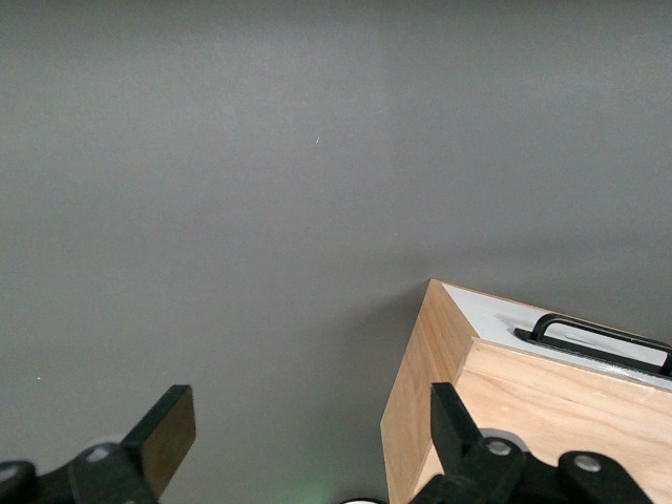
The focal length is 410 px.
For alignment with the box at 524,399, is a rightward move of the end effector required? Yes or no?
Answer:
Yes
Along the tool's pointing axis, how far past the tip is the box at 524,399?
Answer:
Approx. 23.6 centimeters
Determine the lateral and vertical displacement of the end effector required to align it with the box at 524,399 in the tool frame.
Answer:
19.7 centimeters right, 10.3 centimeters down
